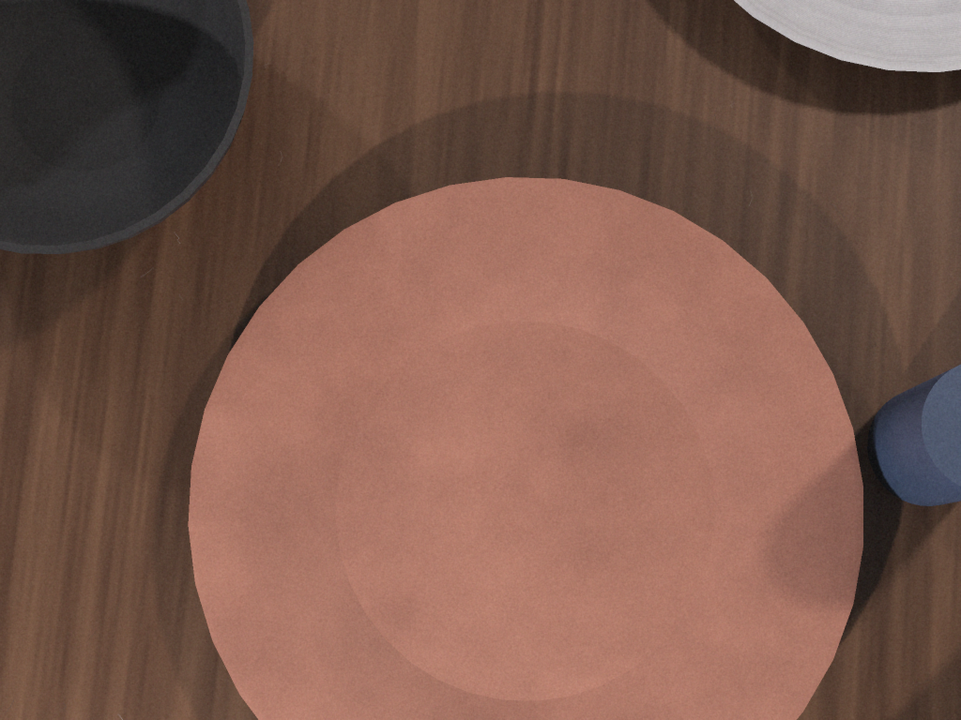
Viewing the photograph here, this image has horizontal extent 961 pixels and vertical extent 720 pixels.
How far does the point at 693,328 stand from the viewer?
610 millimetres

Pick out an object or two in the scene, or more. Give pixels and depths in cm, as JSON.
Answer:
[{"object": "plate", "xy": [526, 473], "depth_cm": 60.9}]

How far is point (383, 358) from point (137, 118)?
0.133 meters

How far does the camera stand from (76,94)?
63.0cm

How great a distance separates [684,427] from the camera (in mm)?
612

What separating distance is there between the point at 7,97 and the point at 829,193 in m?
0.317

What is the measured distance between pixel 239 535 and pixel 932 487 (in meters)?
0.245

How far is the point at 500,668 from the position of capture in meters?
0.599

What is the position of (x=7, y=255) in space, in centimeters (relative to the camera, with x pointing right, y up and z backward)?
(-18.0, 4.0, -62.5)

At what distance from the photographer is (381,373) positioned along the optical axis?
61.3cm

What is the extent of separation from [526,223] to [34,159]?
19.0 cm

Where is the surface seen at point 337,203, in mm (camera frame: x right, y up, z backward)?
(-55, 60, -628)

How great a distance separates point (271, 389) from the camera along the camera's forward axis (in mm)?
603

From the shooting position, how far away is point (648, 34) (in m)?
0.637

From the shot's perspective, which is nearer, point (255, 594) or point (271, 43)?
point (255, 594)

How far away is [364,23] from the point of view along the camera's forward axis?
638mm
